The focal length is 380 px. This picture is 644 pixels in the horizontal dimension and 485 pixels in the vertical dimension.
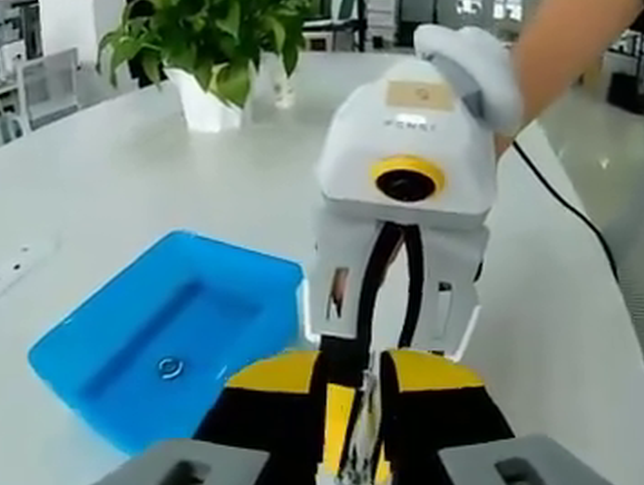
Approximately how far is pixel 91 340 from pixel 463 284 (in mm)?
237

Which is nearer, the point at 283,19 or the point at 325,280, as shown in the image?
the point at 325,280

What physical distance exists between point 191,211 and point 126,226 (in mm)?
81

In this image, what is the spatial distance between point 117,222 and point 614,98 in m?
5.804

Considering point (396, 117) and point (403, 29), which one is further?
point (403, 29)

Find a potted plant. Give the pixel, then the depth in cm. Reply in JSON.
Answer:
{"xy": [216, 33], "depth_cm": 51.5}

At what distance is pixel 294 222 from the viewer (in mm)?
406

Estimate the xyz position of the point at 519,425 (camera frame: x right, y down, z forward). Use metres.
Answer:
(0.117, 0.119, 0.195)

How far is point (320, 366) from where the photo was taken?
10.5 cm

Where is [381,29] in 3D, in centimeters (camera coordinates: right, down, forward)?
(86.8, -313.2, 501.4)

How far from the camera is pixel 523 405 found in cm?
20.6

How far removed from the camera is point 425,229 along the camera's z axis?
0.175 metres

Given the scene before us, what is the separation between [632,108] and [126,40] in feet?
18.813

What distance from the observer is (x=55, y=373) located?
0.643ft

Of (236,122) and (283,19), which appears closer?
(283,19)

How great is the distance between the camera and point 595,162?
2584mm

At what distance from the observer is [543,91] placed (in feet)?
0.697

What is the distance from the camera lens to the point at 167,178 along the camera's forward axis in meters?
0.501
